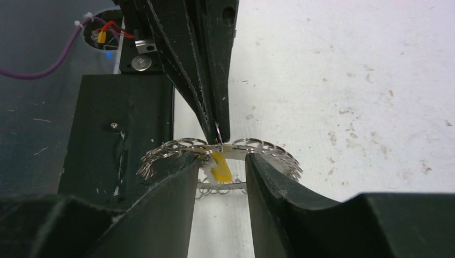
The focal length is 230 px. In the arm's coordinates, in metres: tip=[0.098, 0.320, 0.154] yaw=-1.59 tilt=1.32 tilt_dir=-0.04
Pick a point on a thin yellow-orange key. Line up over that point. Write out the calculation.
Thin yellow-orange key: pixel (220, 171)
Going straight down, the gripper lands at: (219, 167)
Offset right in the image: about 0.001 m
Offset up in the image: about -0.002 m
Image right, in the arm's axes = (cos(yaw), sin(yaw)) = (cos(-1.59), sin(-1.59)) = (-0.019, -1.000)
Image up, in the arm's axes = (-sin(yaw), cos(yaw)) = (1.000, -0.019)
Move = offset right * image right + offset up * image up = 0.001 * (-0.019, -1.000) + (-0.002) * (1.000, -0.019) = (-0.002, -0.001) m
Target = tip + move = (0.098, 0.320) + (-0.002, -0.001) = (0.096, 0.319) m
Distance to move = sqrt((-0.002)^2 + (-0.001)^2) = 0.002 m
Lined up to begin with (within 0.02 m)? 0.002 < 0.02, so yes
